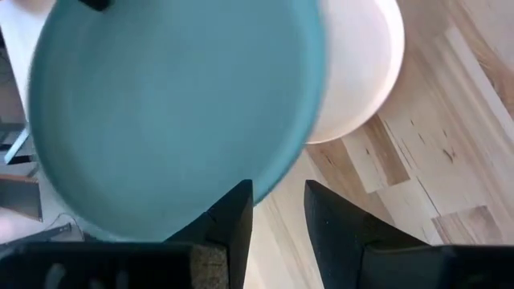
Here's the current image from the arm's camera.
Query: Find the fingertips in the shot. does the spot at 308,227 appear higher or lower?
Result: lower
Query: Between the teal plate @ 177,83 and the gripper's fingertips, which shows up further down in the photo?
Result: the gripper's fingertips
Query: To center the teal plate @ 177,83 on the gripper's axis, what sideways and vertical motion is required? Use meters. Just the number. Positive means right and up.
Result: [-0.060, 0.038]
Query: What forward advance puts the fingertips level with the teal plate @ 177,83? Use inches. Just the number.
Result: 2.7
